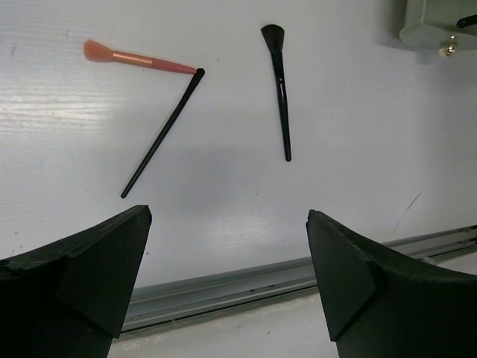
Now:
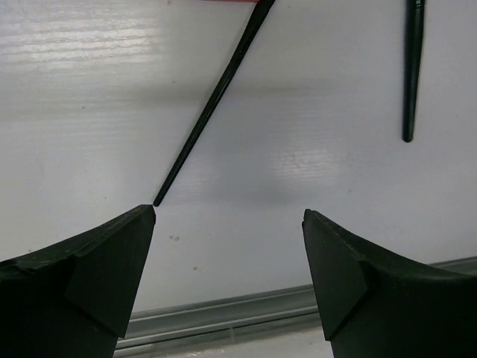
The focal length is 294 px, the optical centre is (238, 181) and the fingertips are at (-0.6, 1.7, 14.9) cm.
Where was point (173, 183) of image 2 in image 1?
[137, 180]
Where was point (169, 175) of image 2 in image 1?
[135, 174]
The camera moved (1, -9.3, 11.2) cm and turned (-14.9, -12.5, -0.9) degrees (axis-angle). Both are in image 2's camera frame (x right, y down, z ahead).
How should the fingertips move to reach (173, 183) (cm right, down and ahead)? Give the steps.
In image 1: (137, 180)
Lens distortion: small
Without the rotation = (137, 180) rotated by (14.9, 12.5, 0.9) degrees = (203, 102)
Shift in y = 102 - 183 = -81 px
Pixels from centre = 102 - 181 = -79 px
Depth = (focal length × move down - pixels from centre × move ahead) / shift = (294 × (-9.3) - (-79) × 11.2) / (-81) = (-2734.2 - (-884.8)) / (-81) = -1849.4 / (-81) = 22.8 cm
Right of the camera = (x - centre x) × depth / focal length = (173 - 238) × 22.8 / 294 = -5.0 cm
Down from the camera = (y - centre y) × depth / focal length = (183 - 181) × 22.8 / 294 = 0.2 cm
Offset = (right, down, depth) - fingertips = (-5.0, 0.2, 22.8) - (-0.6, 1.7, 14.9) = (-4.4, -1.5, 7.9) cm
Is that point where the fingertips would close? no
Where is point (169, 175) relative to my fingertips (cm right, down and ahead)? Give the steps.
In image 1: (135, 174)
Lens distortion: small
Without the rotation = (135, 174) rotated by (14.9, 12.5, 0.9) degrees = (201, 96)
Shift in y = 96 - 175 = -79 px
Pixels from centre = 96 - 181 = -85 px
Depth = (focal length × move down - pixels from centre × move ahead) / shift = (294 × (-9.3) - (-85) × 11.2) / (-79) = (-2734.2 - (-952)) / (-79) = -1782.2 / (-79) = 22.6 cm
Right of the camera = (x - centre x) × depth / focal length = (169 - 238) × 22.6 / 294 = -5.3 cm
Down from the camera = (y - centre y) × depth / focal length = (175 - 181) × 22.6 / 294 = -0.5 cm
Offset = (right, down, depth) - fingertips = (-5.3, -0.5, 22.6) - (-0.6, 1.7, 14.9) = (-4.7, -2.2, 7.7) cm
Is that point where the fingertips would close? no
